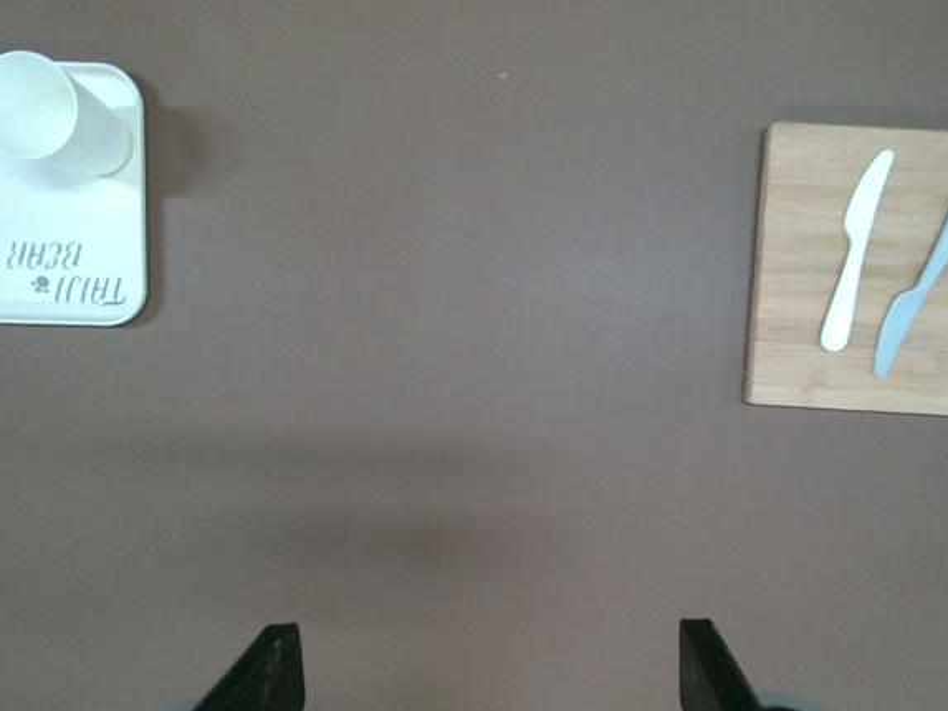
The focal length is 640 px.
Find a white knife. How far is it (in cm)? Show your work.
Location: (857, 222)
Edge pixels: (828, 351), (877, 156)
Span in the image = sqrt((877 - 828)^2 + (351 - 156)^2) = 201 px
Actual span: about 16.8 cm
Distance = focal length * actual span / span in the image = 640 * 16.8 / 201 = 53.5 cm
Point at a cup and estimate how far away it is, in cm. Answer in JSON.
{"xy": [57, 123], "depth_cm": 49.6}
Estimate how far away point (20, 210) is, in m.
0.547
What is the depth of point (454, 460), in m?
0.571
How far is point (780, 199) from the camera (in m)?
0.541
